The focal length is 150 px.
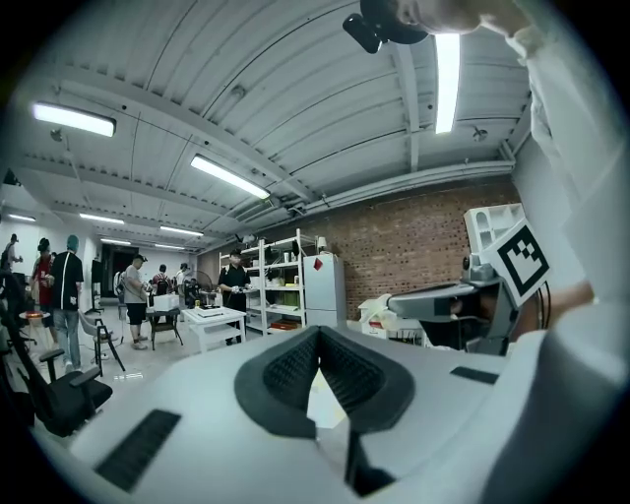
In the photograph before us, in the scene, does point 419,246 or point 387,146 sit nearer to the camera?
point 387,146

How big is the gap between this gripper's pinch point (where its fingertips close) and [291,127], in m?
2.086

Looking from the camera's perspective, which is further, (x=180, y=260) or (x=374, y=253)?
(x=180, y=260)

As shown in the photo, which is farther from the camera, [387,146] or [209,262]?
[209,262]

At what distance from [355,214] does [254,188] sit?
1824 mm

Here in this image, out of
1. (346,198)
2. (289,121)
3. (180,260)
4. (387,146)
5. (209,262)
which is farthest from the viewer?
(209,262)

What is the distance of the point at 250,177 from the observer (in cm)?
231.4

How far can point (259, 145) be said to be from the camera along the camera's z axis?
167.4cm

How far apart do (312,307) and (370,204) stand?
2.085m

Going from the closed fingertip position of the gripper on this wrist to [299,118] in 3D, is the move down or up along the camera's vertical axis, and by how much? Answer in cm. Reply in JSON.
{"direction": "up", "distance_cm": 157.9}

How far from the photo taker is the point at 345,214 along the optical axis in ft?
9.252

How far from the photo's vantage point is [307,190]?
281.7 cm

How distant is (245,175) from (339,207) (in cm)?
184.7

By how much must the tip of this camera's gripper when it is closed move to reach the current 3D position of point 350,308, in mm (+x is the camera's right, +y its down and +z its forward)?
(640, 981, 2458)

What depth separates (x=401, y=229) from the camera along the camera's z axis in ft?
7.428

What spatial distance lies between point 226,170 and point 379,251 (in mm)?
2580

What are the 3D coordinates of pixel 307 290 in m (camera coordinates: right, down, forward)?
(-0.124, 0.626, 2.334)

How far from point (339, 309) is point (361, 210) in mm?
1814

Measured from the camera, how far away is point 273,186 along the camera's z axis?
2.450 metres

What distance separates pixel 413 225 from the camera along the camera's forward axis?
2.158 meters

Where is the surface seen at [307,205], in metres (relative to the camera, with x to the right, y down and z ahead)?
(-0.149, -0.906, 2.789)

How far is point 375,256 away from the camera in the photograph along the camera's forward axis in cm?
244.4

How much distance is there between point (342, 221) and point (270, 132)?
6.348ft

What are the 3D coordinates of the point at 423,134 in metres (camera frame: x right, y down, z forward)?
(1.462, -1.591, 1.416)

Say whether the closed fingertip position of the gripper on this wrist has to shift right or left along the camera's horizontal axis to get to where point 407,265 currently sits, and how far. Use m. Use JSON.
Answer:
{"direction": "right", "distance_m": 1.464}

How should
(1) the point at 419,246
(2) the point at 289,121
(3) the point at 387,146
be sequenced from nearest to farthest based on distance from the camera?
1. (2) the point at 289,121
2. (3) the point at 387,146
3. (1) the point at 419,246

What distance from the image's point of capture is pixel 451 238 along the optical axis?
1830mm
